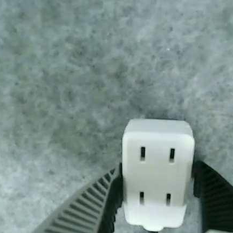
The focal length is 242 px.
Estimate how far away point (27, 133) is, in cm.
12.3
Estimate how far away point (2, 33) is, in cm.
10.7
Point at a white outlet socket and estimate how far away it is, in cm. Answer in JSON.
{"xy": [158, 142], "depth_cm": 10.0}
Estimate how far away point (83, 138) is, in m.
0.122
